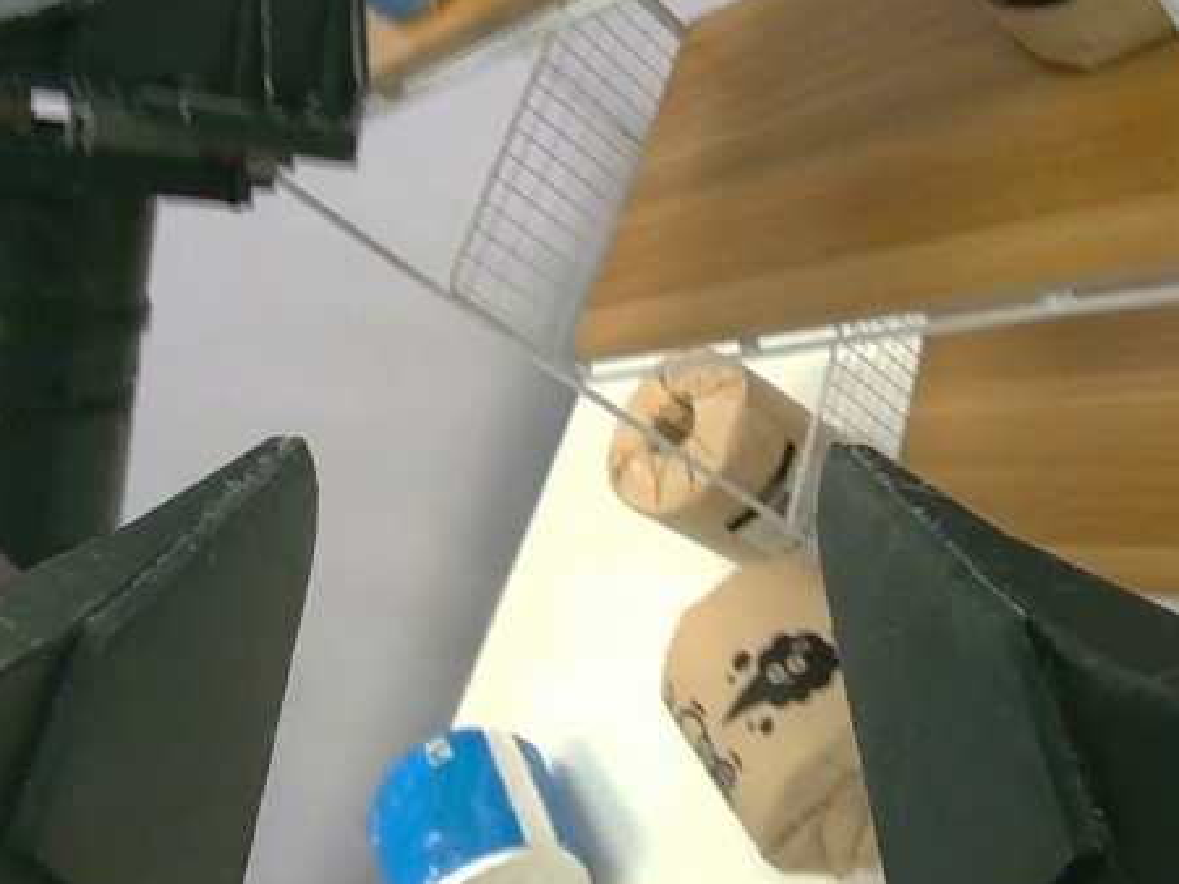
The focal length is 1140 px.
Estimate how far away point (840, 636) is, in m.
0.137
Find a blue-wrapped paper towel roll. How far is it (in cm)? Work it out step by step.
Position in the image: (469, 827)
Edges: (382, 873), (568, 823)
Size in pixels = √((568 − 382)² + (873 − 823)²) = 193 px
Actual size ≈ 10.8 cm
Distance from the camera = focal length × actual size / size in pixels = 1140 × 10.8 / 193 = 63.8 cm
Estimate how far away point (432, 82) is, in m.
0.321
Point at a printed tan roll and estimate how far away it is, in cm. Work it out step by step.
Position in the image: (707, 404)
Edges: (689, 534), (765, 382)
Size in pixels = √((765 − 689)² + (534 − 382)²) = 170 px
Actual size ≈ 9.3 cm
Distance from the camera = focal length × actual size / size in pixels = 1140 × 9.3 / 170 = 62.4 cm
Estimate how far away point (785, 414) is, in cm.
62.5
